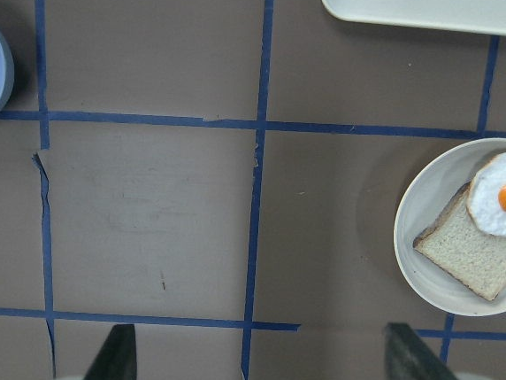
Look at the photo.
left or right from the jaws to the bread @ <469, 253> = right
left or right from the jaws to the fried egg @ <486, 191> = right
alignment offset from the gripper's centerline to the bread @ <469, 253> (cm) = right 25.4; down 4.9
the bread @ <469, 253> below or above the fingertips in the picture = above
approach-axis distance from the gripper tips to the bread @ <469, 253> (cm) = 29.0
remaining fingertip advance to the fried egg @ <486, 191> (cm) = 27.8
